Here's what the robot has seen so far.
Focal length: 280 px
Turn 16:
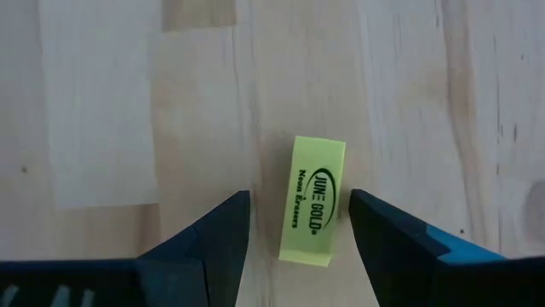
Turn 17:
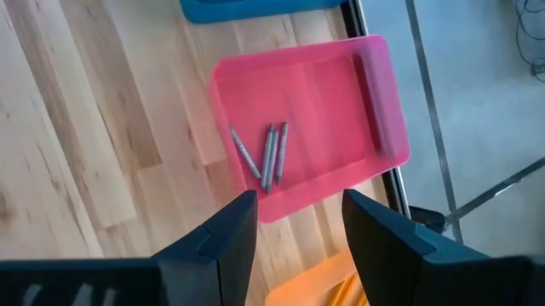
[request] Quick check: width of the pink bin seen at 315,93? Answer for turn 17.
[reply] 0.263 meters
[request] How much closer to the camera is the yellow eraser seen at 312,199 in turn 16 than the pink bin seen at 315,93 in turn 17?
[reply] 0.315 meters
